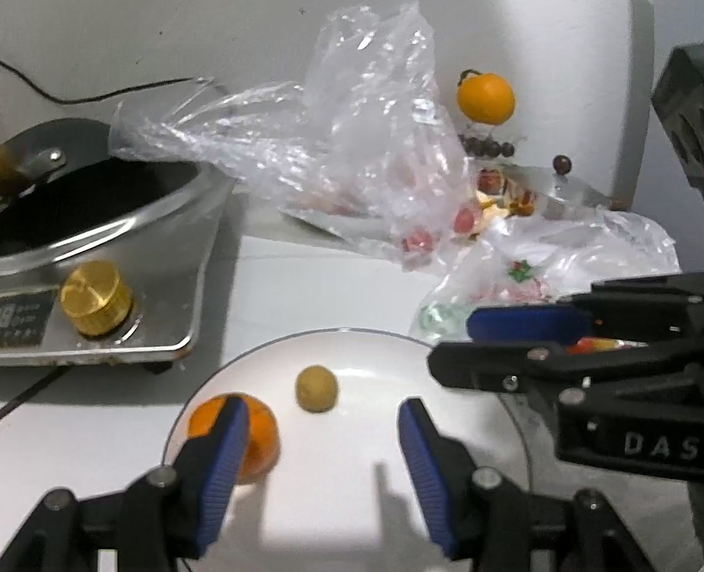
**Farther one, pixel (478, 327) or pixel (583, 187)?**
pixel (583, 187)

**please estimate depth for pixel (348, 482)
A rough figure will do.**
17 cm

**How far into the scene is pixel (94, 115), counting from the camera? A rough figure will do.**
46 cm

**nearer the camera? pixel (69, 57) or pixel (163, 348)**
pixel (163, 348)

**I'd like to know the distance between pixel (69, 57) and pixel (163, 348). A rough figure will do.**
60 cm

